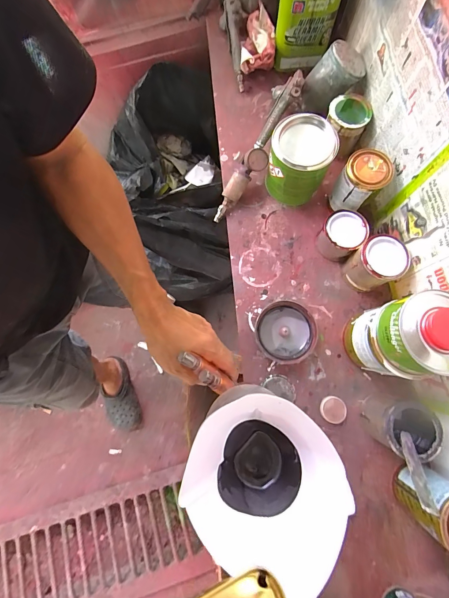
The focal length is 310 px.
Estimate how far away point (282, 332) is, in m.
0.533
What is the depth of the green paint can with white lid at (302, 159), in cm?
57.2
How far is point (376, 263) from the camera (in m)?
0.500
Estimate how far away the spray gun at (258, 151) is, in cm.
60.6
